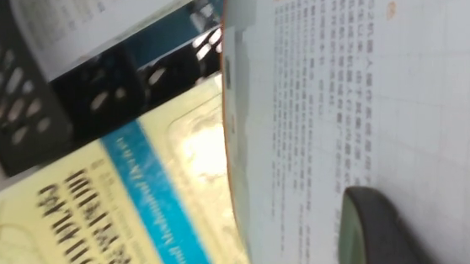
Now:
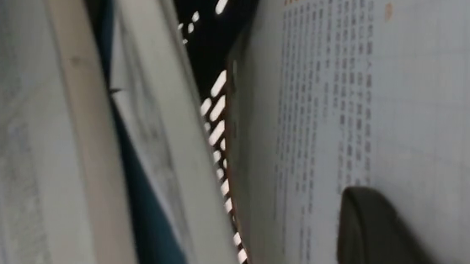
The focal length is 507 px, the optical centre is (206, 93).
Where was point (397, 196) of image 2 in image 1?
moved
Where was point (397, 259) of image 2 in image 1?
on the gripper
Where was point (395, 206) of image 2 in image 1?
on the gripper
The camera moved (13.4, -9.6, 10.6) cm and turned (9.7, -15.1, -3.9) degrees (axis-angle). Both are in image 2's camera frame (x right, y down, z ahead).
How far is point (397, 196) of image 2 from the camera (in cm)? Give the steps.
Match in image 1: it moved, so can't triangulate
Depth by eye ≈ 9.4 cm
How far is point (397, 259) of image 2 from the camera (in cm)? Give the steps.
Match in image 1: it moves with the camera, so can't triangulate
Depth by eye ≈ 8.0 cm
